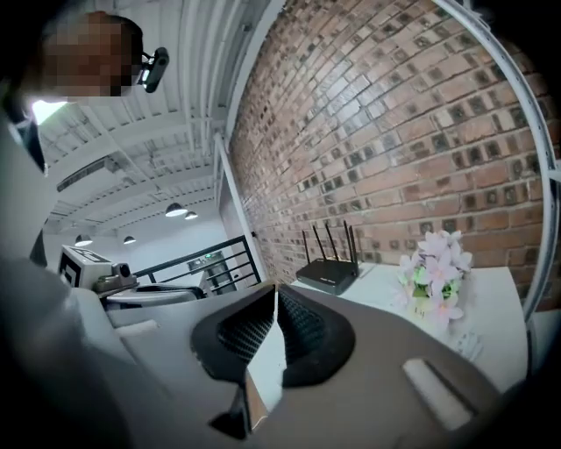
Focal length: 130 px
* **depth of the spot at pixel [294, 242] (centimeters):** 104.4
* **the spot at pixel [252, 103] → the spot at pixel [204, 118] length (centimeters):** 82.3
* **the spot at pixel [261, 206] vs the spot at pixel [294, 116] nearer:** spot at pixel [294, 116]
